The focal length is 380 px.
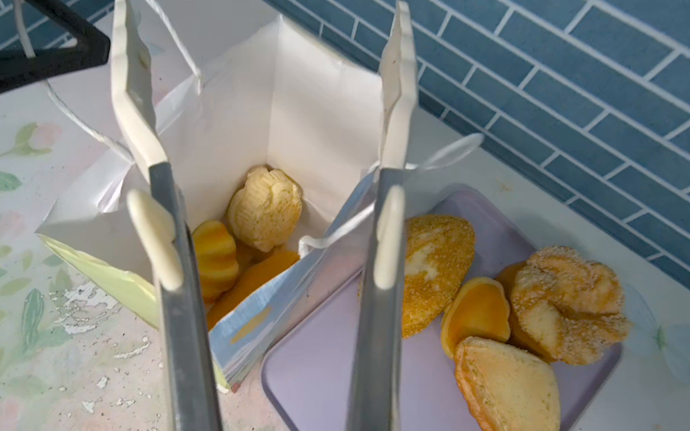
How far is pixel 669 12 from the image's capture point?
1.399 ft

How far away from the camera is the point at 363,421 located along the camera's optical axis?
0.237 feet

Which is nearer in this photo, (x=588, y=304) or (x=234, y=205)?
(x=234, y=205)

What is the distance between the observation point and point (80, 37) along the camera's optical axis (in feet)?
0.59

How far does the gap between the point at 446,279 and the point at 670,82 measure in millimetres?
292

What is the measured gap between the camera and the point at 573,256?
469 millimetres

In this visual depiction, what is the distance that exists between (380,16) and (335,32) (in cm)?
9.0

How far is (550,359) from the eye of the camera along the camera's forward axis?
47.6 centimetres

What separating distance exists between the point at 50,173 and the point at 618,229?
78.2 centimetres

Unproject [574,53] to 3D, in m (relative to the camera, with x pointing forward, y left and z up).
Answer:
(0.489, -0.248, 0.169)

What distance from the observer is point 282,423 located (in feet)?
1.34

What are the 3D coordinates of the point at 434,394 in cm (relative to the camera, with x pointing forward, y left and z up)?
(45.9, -9.7, -19.2)

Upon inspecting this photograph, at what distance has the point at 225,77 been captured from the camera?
0.27 metres

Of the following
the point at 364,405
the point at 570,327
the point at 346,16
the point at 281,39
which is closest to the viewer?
the point at 364,405

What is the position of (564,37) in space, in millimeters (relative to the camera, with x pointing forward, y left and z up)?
(484, -235, 184)

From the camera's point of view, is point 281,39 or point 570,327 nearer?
point 281,39

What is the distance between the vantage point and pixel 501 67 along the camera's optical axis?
0.54 m

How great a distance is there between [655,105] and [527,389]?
1.044 ft

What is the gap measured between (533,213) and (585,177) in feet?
0.25

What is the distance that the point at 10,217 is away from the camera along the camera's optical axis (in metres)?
0.42

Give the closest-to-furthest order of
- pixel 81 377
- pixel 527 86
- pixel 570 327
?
1. pixel 81 377
2. pixel 570 327
3. pixel 527 86

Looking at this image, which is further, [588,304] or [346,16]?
[346,16]

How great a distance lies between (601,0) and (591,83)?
0.09m
